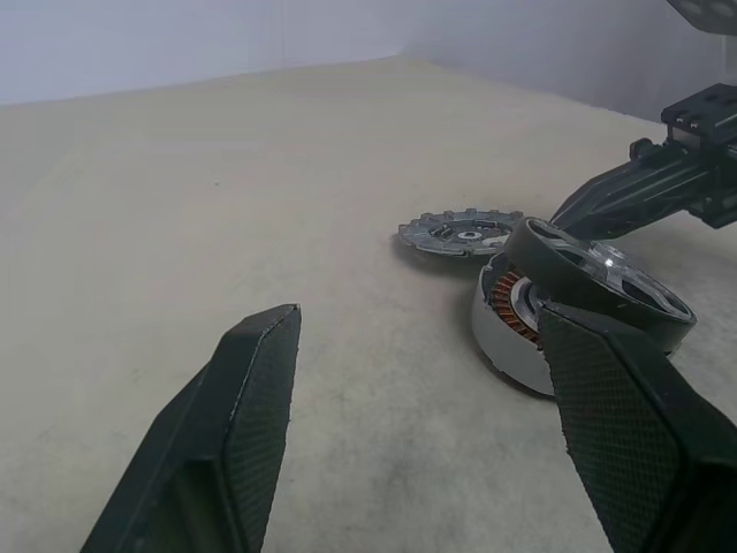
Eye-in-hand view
Seen from the camera, the point at x=531, y=222 lies at a depth of 20.1 cm.
Measured point to point, the point at x=627, y=188 and the point at x=689, y=198 are 2.7 cm apart.
The point at x=689, y=198 has a depth from the camera of 20.3 cm.
